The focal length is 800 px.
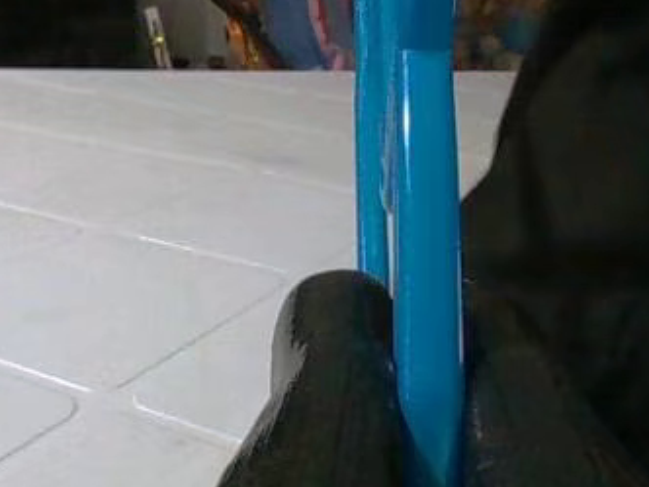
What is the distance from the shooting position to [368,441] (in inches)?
2.52

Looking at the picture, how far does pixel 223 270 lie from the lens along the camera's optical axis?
0.36 m

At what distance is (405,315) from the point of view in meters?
0.07

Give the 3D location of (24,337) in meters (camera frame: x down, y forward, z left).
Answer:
(0.035, 0.299, 0.111)

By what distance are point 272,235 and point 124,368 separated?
5.31 inches

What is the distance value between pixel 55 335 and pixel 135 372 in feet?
0.14

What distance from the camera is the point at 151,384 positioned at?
0.27 meters

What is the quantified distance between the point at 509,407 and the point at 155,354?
23.9 centimetres

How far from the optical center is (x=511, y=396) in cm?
6.8

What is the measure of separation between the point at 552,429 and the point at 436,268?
0.02m

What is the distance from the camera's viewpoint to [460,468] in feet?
0.22

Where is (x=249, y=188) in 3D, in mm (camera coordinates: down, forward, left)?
(-31, 465, 43)

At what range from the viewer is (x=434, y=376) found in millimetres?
69

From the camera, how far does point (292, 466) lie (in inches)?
2.46

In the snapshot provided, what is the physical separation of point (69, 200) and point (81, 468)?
22.7 centimetres

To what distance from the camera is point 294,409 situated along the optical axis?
6.8 cm

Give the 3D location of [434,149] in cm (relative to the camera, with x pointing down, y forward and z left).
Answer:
(-0.9, 7.5, -1.1)

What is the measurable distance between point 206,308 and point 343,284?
0.796 feet
